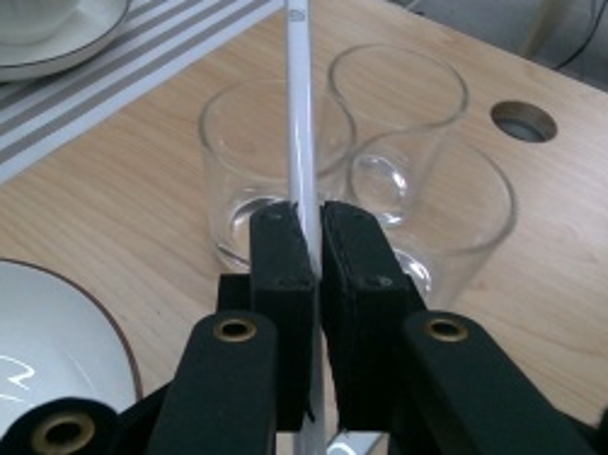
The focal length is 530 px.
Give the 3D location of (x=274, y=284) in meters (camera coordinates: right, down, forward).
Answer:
(-0.004, 0.008, 0.078)

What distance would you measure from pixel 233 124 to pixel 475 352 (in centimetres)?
21.9

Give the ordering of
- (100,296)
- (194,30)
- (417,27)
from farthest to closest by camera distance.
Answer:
1. (417,27)
2. (194,30)
3. (100,296)

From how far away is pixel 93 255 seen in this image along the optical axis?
11.22 inches

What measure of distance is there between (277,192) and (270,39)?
257 mm

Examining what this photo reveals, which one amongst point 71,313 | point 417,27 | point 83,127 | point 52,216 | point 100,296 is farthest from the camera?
point 417,27

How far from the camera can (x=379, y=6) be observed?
0.497m

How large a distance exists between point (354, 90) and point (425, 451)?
0.835ft

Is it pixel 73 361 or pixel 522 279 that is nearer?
pixel 73 361

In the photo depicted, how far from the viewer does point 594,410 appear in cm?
26.6

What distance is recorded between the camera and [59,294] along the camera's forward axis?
170 millimetres

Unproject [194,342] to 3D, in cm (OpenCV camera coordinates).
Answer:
(-1.4, 1.5, 6.8)

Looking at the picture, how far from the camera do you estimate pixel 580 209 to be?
1.162 feet

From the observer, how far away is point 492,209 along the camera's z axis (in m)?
0.239

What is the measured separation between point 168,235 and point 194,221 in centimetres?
1.9

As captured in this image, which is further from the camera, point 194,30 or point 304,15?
point 194,30

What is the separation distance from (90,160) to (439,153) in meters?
0.215

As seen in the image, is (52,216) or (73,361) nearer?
(73,361)

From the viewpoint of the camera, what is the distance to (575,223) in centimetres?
34.5

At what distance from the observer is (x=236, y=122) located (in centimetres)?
26.8

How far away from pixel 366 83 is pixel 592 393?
19.8cm

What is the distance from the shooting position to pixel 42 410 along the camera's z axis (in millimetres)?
57

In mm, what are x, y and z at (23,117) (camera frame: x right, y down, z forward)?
(-195, -76, 347)
